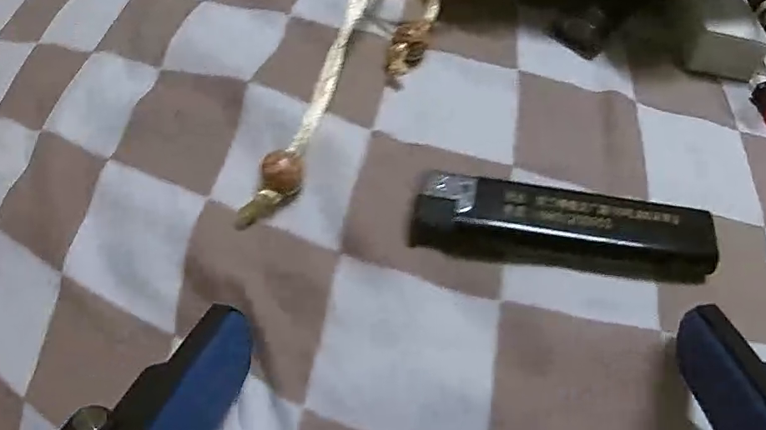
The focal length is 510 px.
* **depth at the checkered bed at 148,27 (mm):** 161
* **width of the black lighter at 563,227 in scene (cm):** 1.9
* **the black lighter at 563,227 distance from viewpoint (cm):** 12.1
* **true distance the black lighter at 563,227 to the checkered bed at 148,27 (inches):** 6.3
